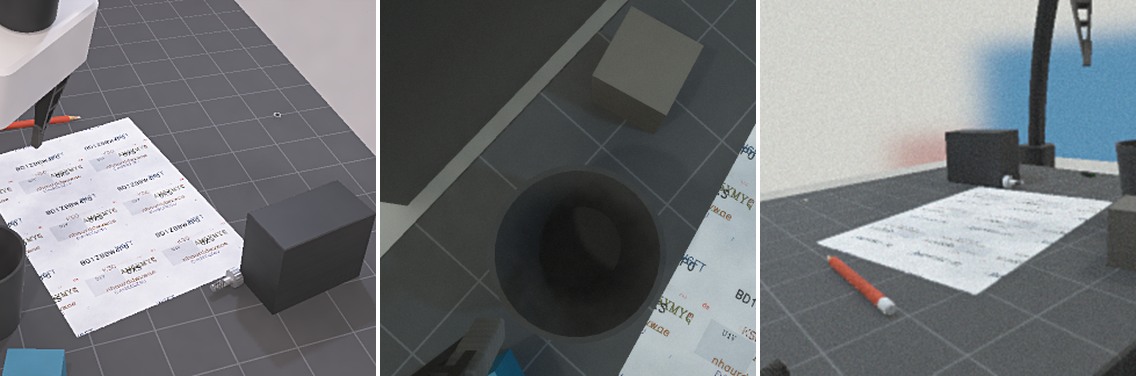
Q: Tell me how far into the scene the spot at (421, 76) sits, measured from the camera. Use centimeters.
A: 71.5 cm
Q: Compare the depth of the block @ (643, 70) and the spot at (646, 5). Which is farther?
A: The spot at (646, 5)
Q: Looking from the camera, how much further away is the spot at (509, 102) than the spot at (660, 140)? Use centimeters.
A: 79.5 cm
Q: How far does the spot at (421, 76) sit from the block @ (643, 70)? Use centimeters.
A: 55.2 cm
Q: Quick check: how far is the spot at (646, 5) from the spot at (509, 102)? Use centimeters.
A: 81.3 cm
